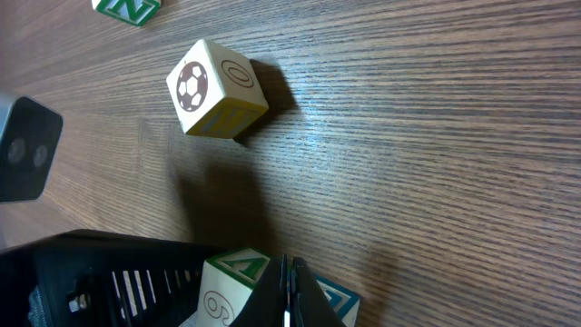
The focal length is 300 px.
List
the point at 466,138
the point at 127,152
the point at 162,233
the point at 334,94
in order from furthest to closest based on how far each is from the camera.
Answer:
the point at 127,152 → the point at 162,233 → the point at 334,94 → the point at 466,138

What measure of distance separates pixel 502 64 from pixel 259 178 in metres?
0.104

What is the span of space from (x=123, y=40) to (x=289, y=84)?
6.18 inches

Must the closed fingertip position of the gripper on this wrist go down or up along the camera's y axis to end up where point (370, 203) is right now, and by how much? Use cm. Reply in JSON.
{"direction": "up", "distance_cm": 1.9}

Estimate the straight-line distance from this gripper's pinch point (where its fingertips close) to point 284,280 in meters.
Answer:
0.016

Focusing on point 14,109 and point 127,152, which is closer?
point 14,109

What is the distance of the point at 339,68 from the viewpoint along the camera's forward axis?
0.393ft

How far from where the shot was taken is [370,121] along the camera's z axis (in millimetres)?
112

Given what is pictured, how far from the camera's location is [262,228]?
0.143 metres

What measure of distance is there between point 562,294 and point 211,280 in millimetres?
115

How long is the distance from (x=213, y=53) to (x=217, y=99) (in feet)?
0.071

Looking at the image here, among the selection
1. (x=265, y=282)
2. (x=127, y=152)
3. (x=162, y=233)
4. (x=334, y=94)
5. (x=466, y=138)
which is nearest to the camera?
(x=265, y=282)

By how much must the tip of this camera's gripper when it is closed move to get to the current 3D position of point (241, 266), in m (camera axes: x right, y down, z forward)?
(-0.019, 0.009, 0.030)

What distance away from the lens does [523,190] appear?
87 mm

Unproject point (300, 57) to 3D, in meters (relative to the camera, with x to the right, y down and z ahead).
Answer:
(0.006, -0.046, 0.130)

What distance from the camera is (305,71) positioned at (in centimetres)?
12.9

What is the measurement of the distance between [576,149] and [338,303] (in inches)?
3.45

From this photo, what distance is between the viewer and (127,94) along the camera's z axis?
0.699 ft

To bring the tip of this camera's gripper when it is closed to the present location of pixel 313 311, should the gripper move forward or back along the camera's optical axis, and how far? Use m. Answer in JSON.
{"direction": "back", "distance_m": 0.034}

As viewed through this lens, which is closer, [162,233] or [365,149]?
[365,149]

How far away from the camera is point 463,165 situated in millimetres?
95

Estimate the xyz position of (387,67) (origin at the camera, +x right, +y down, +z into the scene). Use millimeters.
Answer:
(37, -35, 109)

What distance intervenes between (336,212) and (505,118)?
0.066 metres

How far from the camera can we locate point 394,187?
10.8 cm

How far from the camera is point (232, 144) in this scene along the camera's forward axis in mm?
153

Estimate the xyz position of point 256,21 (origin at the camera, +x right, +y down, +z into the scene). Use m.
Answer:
(-0.015, -0.069, 0.144)

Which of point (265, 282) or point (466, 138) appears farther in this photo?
point (466, 138)
